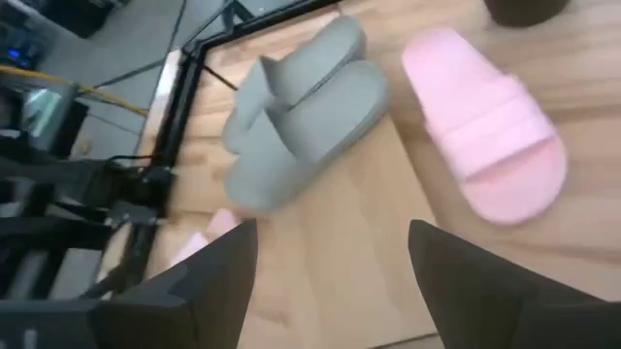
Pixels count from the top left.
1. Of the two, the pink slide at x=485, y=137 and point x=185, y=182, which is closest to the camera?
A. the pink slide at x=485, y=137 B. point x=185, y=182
A
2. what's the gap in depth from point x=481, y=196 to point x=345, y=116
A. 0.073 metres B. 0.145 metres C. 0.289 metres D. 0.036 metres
A
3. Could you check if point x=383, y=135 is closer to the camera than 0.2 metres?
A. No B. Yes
A
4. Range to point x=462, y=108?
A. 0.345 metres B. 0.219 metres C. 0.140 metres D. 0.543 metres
A
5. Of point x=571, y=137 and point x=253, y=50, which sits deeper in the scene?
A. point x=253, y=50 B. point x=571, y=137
A
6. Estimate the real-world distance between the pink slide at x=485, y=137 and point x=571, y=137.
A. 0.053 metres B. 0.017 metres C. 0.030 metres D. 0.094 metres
D
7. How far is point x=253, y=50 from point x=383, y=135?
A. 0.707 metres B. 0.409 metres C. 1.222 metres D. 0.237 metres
B
